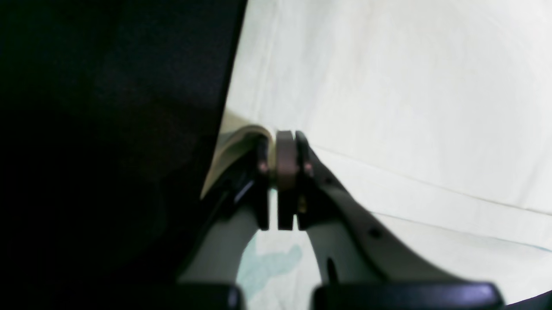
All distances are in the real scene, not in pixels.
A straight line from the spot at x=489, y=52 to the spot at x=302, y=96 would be 7.1 in long.
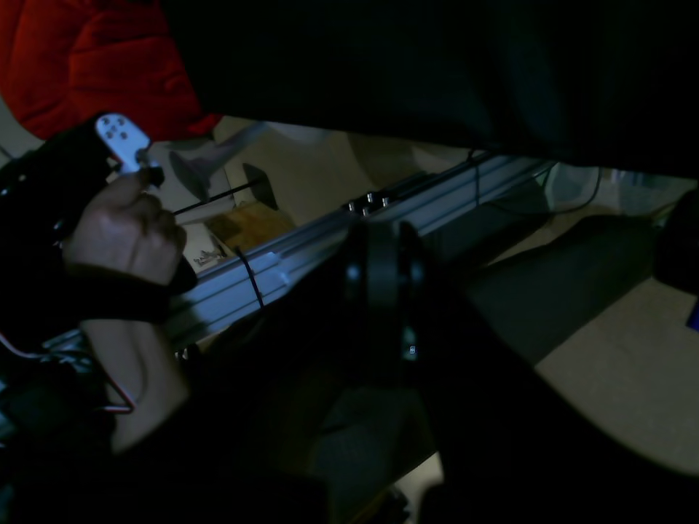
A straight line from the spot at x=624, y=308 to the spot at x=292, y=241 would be 37.3 in long.
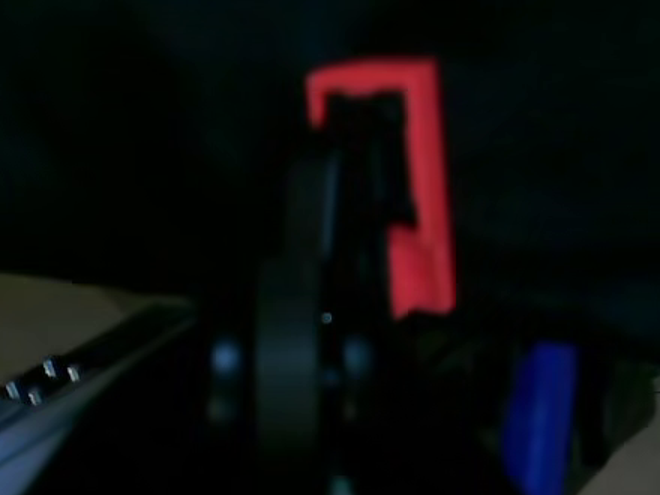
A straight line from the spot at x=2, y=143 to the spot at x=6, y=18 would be 1.8 in long.
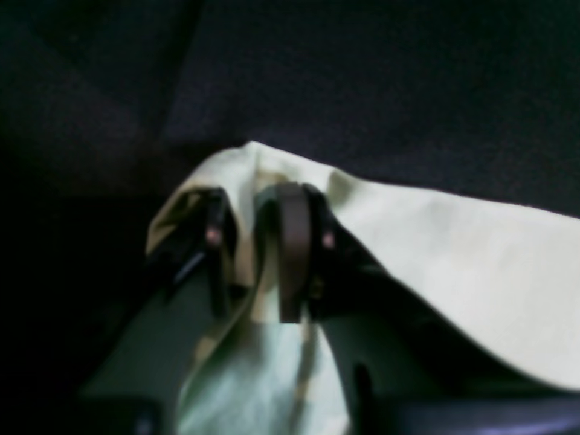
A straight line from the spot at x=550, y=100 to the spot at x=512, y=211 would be 1.5 in long.
